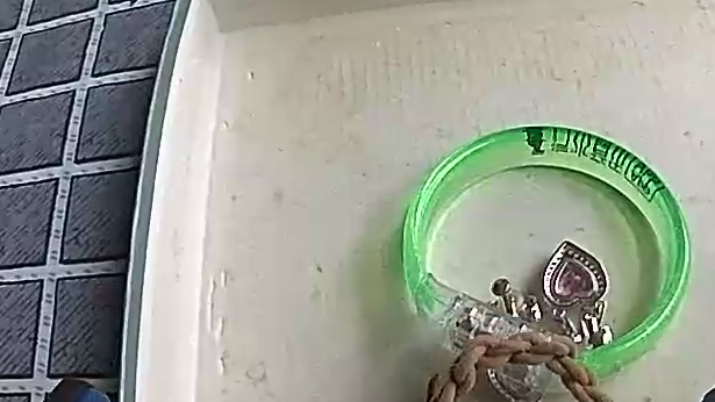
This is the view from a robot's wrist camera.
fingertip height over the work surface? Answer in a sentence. The drop is 0.059 metres.
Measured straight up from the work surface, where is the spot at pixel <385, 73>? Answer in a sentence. Its height is 0.000 metres.
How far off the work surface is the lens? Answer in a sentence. The camera is at 0.189 metres.
